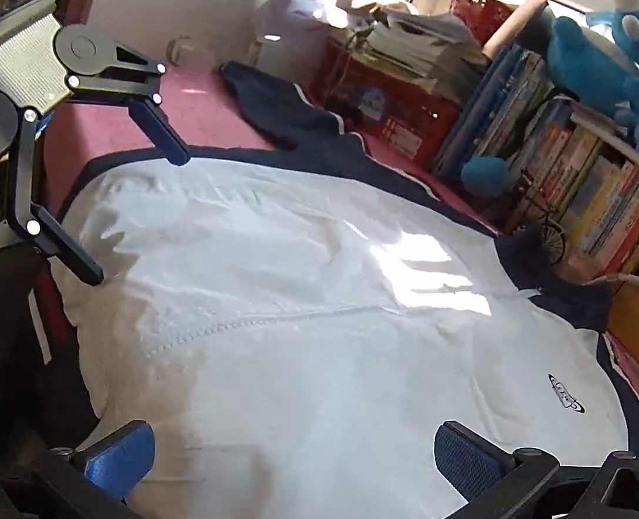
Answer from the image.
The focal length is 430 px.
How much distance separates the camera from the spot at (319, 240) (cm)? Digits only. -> 32.7
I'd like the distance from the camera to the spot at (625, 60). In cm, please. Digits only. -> 52.9
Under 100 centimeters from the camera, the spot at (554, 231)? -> yes
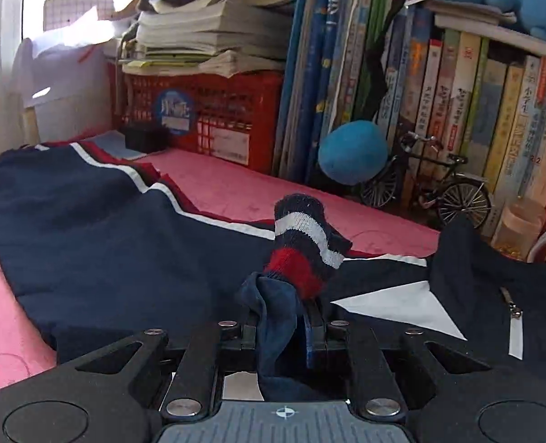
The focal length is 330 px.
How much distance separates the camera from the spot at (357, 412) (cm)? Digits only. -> 5.7
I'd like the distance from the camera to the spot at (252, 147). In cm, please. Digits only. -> 43.3
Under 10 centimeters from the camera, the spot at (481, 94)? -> no
